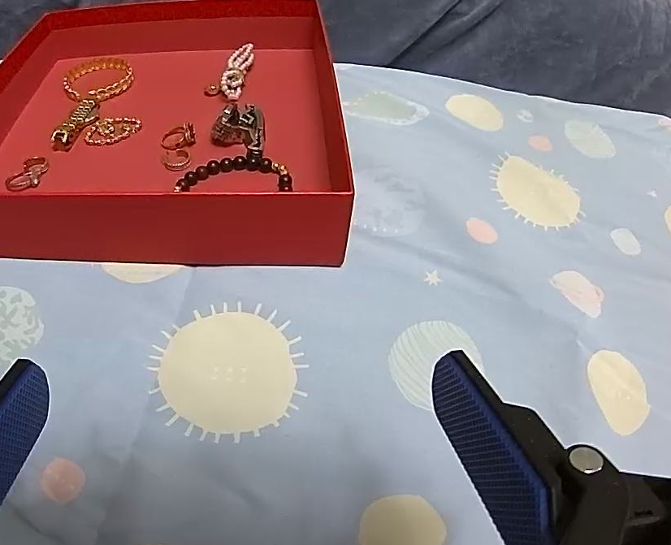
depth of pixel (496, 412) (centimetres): 9.1
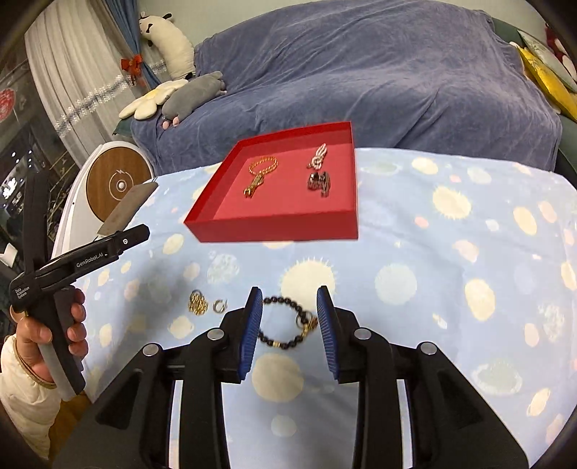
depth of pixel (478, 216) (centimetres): 21.8
